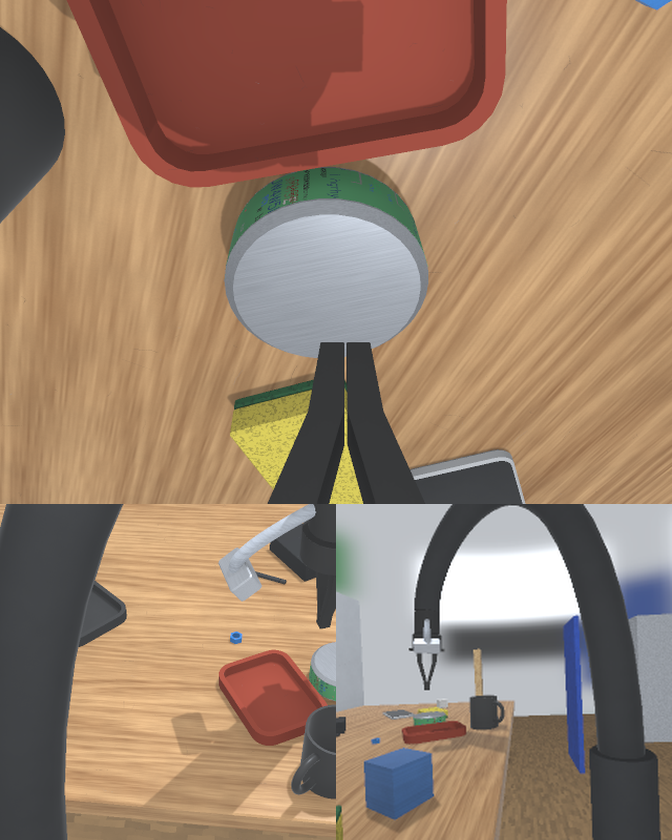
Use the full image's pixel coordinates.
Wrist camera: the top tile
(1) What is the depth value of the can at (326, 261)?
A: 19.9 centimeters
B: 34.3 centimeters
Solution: A
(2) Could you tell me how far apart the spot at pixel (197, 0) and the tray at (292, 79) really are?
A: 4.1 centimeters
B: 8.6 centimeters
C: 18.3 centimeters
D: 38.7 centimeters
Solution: A
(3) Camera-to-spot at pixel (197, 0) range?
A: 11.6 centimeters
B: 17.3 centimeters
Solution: B
